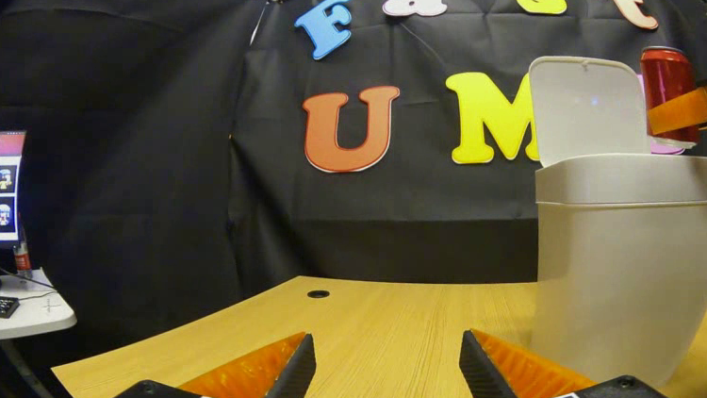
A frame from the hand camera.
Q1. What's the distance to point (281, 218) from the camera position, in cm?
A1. The camera is 86.7 centimeters from point (281, 218).

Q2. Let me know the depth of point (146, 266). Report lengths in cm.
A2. It's about 62.0 centimeters away.

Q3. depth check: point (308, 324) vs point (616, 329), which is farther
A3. Point (308, 324) is farther.

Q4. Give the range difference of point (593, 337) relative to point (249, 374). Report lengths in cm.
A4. Roughly 7.1 centimeters.

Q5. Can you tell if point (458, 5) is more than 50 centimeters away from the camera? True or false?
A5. True

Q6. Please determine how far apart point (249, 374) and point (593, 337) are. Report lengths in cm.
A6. Roughly 26.2 centimeters.

